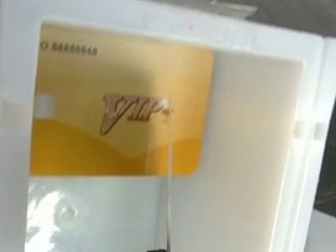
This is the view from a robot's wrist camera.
proximity winner the surface at column 157, row 194 vs the surface at column 141, row 74: the surface at column 141, row 74
depth to the gold card at column 120, row 118: 21.3 centimetres
camera depth of the surface at column 151, row 158: 22.6 centimetres
estimated depth of the surface at column 224, row 242: 23.0 centimetres
distance from the gold card at column 120, row 118 to the surface at column 261, row 175: 6.1 centimetres
